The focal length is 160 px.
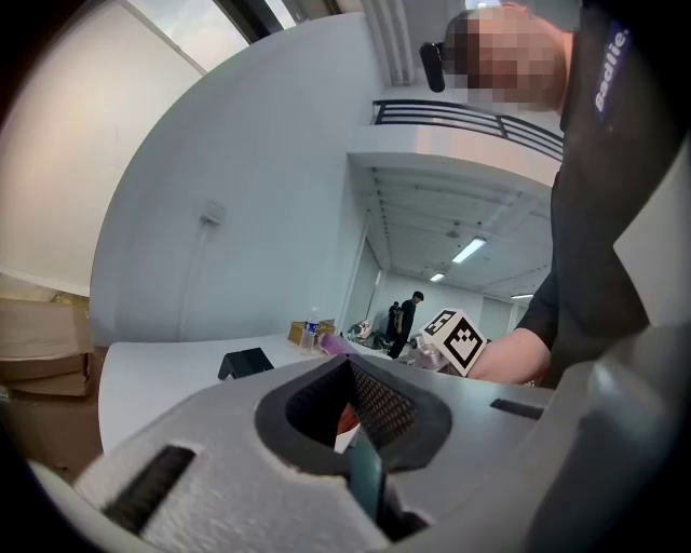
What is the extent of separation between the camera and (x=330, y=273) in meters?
1.70

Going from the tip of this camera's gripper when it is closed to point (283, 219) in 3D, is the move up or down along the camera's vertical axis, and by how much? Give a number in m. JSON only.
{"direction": "up", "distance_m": 0.385}

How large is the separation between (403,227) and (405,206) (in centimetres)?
67.8

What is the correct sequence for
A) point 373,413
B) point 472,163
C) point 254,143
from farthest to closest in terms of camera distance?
point 472,163 > point 254,143 > point 373,413

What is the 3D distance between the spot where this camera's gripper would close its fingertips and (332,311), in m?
1.87

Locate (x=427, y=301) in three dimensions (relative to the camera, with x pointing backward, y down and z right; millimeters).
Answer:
(-4890, 844, 2580)

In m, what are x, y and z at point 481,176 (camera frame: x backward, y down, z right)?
(-1.086, -0.897, 1.213)

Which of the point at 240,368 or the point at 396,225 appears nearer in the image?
the point at 240,368

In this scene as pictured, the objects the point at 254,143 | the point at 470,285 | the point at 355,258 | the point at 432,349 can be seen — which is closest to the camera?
the point at 432,349

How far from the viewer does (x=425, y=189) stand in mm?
1865

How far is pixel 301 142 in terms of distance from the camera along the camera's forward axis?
0.83 metres

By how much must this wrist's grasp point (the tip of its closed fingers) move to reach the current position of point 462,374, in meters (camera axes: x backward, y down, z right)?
(-0.054, 0.073, 0.141)

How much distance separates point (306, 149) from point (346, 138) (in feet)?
2.25

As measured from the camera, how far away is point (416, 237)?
3212 mm

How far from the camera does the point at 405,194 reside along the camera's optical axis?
210.7 centimetres

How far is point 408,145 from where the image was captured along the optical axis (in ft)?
3.87

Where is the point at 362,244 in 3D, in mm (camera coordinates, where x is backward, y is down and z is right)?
(-2385, -463, 231)

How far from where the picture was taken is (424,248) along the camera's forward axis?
141.61 inches

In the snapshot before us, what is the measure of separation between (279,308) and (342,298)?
49.41 inches

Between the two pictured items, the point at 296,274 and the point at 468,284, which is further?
the point at 468,284

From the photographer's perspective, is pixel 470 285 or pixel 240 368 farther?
pixel 470 285

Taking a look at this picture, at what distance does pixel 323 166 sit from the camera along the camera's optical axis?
3.673 ft

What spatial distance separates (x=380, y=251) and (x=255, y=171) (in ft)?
12.34

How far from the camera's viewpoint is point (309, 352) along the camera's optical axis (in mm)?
691

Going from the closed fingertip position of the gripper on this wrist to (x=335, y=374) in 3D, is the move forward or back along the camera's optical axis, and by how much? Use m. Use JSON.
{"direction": "back", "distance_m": 0.020}

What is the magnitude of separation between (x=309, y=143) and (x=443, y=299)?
539.3 cm

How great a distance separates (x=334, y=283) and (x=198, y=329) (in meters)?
1.39
